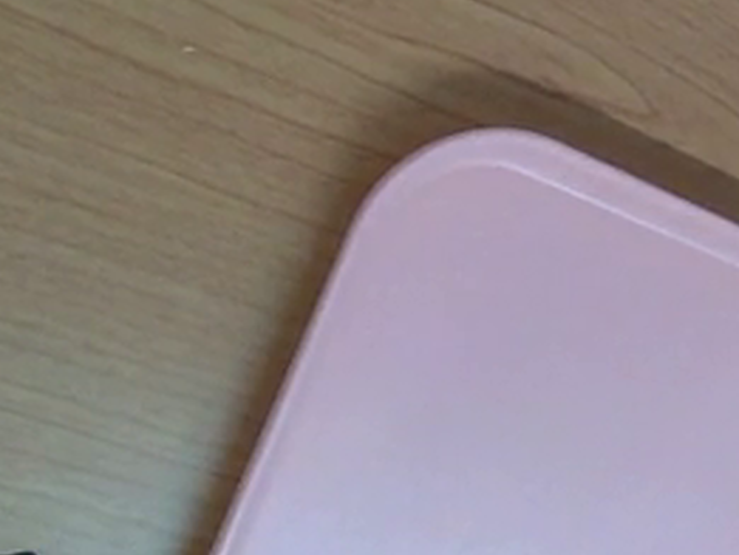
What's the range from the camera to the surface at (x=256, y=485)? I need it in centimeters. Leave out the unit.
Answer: 25.6
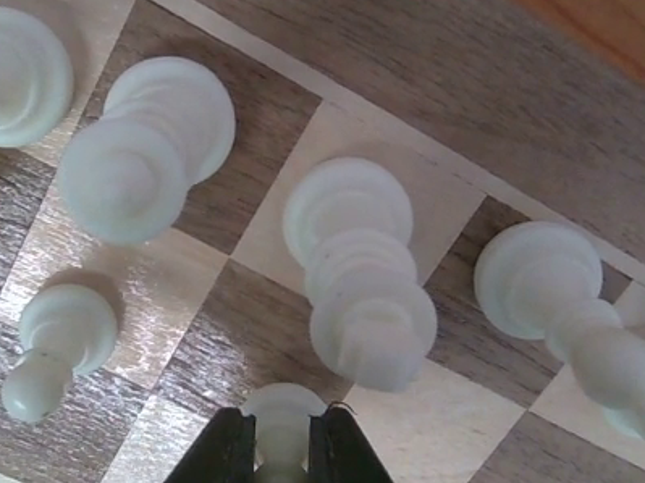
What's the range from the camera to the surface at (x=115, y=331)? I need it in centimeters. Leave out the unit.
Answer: 10.5
